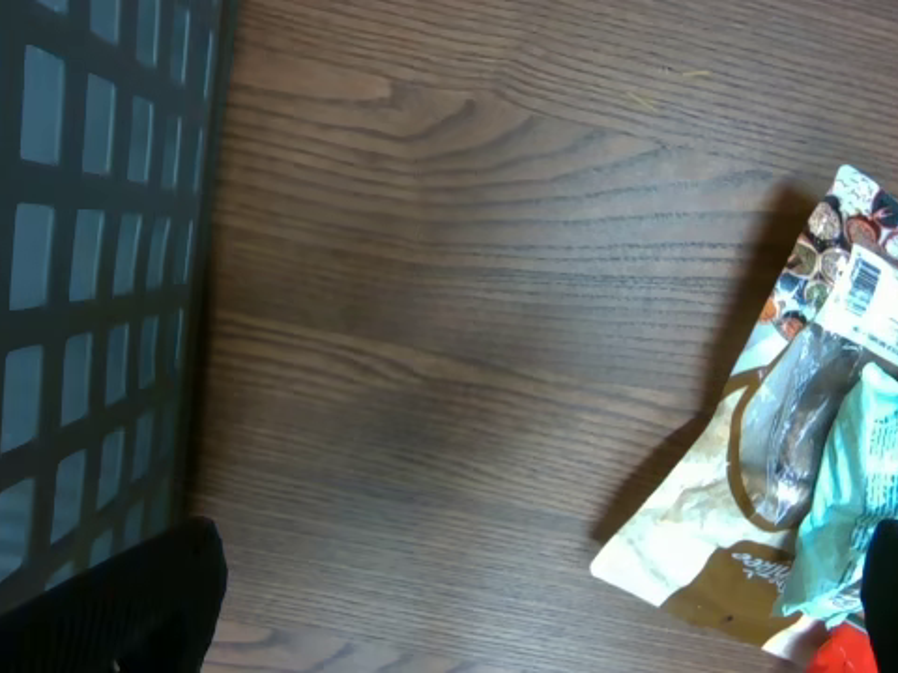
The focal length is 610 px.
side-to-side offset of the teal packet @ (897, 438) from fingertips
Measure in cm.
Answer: Right: 15.8 cm
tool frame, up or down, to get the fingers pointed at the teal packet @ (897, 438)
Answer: Down
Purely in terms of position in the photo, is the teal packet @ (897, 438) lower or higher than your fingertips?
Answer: Higher
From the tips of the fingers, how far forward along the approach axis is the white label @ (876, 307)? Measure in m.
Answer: 0.177 m
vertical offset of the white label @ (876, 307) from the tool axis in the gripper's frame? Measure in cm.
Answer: Down: 3.4 cm
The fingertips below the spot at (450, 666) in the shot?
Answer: No
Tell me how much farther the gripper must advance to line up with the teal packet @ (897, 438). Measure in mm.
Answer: 147 mm
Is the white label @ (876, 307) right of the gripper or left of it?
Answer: Right
